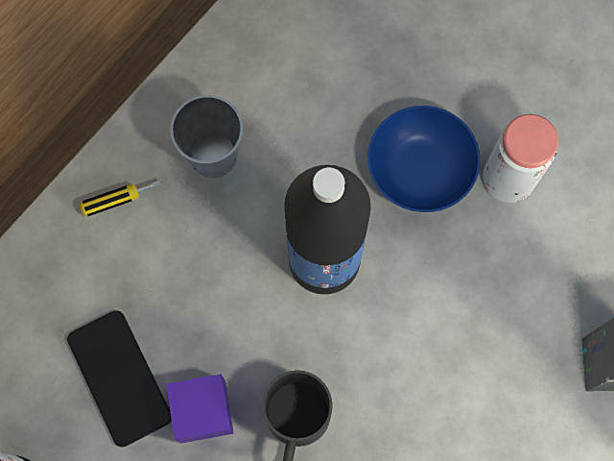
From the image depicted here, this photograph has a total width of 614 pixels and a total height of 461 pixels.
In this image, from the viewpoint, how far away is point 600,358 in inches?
47.68

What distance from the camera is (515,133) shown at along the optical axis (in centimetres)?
120.4

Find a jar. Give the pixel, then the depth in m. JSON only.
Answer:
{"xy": [520, 157], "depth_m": 1.197}

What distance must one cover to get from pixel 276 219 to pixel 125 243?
0.19 meters

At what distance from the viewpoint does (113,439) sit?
125.5 centimetres

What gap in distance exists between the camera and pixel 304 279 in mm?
1255

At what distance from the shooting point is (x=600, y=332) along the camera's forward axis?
3.971ft

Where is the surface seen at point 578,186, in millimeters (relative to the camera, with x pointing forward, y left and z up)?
(1341, -339, 54)

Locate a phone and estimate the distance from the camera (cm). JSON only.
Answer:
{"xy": [119, 378], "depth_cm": 127.3}

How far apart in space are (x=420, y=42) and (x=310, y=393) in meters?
0.47

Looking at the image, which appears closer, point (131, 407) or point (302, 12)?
point (131, 407)

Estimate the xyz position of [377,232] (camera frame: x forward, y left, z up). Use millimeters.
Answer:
(1326, -87, -3)

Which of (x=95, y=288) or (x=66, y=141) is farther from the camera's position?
(x=66, y=141)

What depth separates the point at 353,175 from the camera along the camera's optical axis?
109.4 centimetres

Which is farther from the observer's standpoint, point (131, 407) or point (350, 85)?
point (350, 85)

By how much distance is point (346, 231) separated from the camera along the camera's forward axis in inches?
42.18

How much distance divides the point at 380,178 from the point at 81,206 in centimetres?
36.8

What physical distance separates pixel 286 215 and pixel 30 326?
0.40 m

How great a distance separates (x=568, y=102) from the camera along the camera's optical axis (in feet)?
4.50
